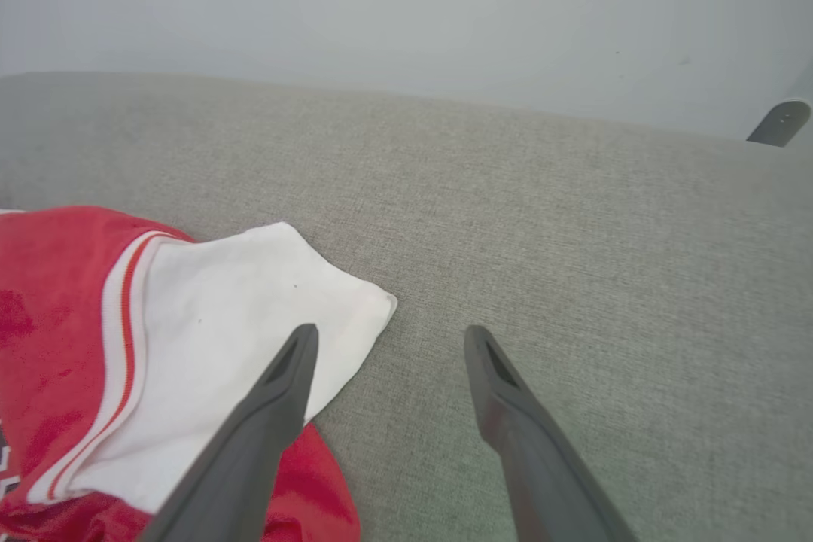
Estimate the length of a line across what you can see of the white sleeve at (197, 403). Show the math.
Real size: about 12.6 cm
Opposite edges: (134, 506), (301, 236)
Size in pixels = sqrt((301 - 134)^2 + (506 - 236)^2) = 317 px
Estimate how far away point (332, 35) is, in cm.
42.3
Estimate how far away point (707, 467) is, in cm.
14.0
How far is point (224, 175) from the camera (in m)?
0.247
